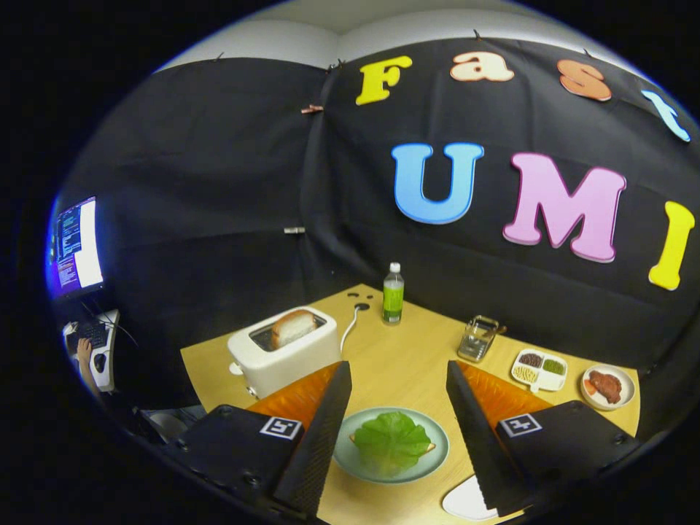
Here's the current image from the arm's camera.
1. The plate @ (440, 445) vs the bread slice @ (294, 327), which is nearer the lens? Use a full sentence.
Of the plate @ (440, 445) and the bread slice @ (294, 327), the lower depth value goes to the plate.
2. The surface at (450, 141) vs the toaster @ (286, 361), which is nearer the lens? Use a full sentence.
Of the surface at (450, 141) and the toaster @ (286, 361), the lower depth value goes to the toaster @ (286, 361).
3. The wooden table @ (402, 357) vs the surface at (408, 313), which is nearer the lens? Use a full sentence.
Of the wooden table @ (402, 357) and the surface at (408, 313), the lower depth value goes to the wooden table @ (402, 357).
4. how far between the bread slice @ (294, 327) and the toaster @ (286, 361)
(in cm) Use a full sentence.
The actual distance between the bread slice @ (294, 327) and the toaster @ (286, 361) is close to 8.5 centimeters.
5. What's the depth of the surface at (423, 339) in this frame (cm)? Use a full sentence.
The distance between the lens and the surface at (423, 339) is 62.3 centimeters.
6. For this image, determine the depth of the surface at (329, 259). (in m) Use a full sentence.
The surface at (329, 259) appears at a camera distance of 1.137 meters.
